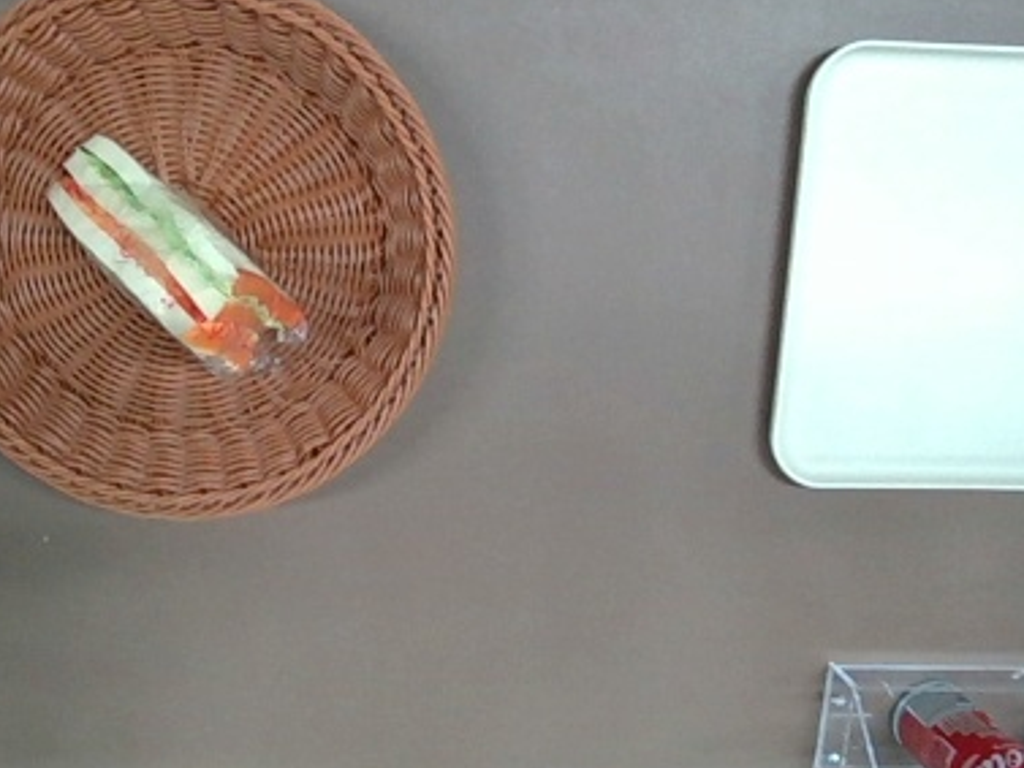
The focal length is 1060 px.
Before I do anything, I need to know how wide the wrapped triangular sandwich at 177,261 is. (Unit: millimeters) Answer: 51 mm
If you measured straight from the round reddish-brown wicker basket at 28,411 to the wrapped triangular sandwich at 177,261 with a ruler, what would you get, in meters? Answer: 0.152 m
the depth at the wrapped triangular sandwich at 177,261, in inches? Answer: 19.8 in
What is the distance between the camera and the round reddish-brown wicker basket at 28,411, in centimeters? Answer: 59.0 cm
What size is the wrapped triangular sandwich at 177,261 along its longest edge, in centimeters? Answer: 15.9 cm
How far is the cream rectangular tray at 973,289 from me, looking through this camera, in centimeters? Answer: 63.5 cm
